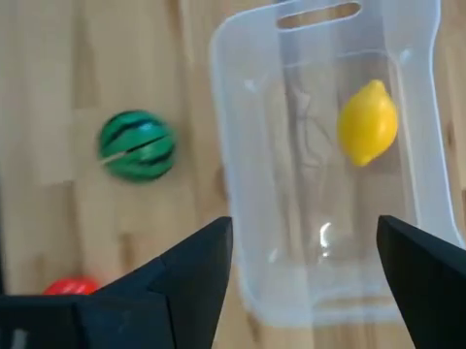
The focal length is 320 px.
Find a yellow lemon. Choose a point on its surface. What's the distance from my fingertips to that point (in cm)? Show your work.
Where the fingertips would meet: pixel (306, 229), depth ≈ 10.9 cm
Yellow lemon: pixel (368, 116), depth ≈ 23.4 cm
Ahead = object depth - fingertip depth = 23.4 - 10.9 = 12.5 cm
Right of the fingertips ≈ 5.8 cm
Down from the fingertips ≈ -6.2 cm
Distance = √(ahead² + right² + down²) = √(12.5² + 5.8² + (-6.2)²) = 15.1 cm
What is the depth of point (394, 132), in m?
0.245
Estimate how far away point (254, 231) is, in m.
0.281
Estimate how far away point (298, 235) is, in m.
0.275
